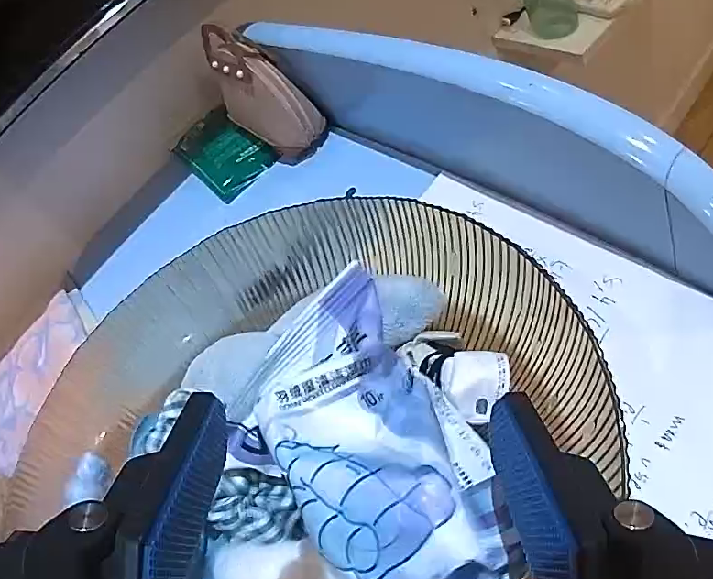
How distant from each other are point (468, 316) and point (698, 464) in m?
0.117

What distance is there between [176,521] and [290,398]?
0.095 m

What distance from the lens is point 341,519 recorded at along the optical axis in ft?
0.495

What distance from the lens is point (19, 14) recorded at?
290 millimetres

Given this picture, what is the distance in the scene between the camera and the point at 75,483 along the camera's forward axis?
250 millimetres

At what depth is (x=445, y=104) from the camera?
0.956 feet

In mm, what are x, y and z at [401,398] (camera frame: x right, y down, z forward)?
(14, 34, 173)

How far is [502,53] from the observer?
0.725 metres

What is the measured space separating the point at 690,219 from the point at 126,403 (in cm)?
29.0

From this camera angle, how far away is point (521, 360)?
8.24 inches

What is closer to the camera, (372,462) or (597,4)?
(372,462)

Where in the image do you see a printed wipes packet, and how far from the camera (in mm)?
(376, 464), 158 mm

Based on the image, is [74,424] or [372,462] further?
[74,424]

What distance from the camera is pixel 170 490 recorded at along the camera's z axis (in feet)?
0.277

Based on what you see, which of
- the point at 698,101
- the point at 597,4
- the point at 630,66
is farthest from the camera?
the point at 698,101

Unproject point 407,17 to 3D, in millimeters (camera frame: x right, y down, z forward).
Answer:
(60, -315, 604)

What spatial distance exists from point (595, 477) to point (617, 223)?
0.638 feet

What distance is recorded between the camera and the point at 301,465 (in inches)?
6.44
